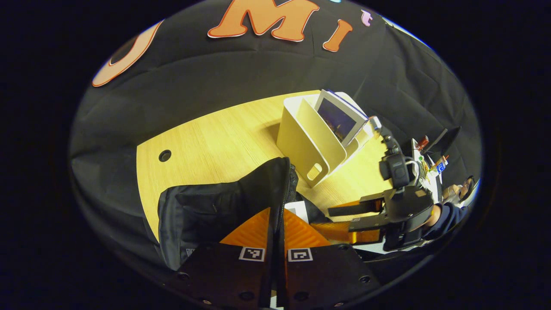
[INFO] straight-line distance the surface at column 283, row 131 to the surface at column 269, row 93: 14.3 inches
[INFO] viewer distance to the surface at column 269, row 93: 25.4 inches
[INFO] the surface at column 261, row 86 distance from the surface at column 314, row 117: 13.8 inches
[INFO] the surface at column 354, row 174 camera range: 19.0 inches
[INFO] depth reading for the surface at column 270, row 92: 25.2 inches
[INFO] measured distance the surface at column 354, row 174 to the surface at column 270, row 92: 23.5 inches
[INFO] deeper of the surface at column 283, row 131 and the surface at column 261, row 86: The surface at column 261, row 86
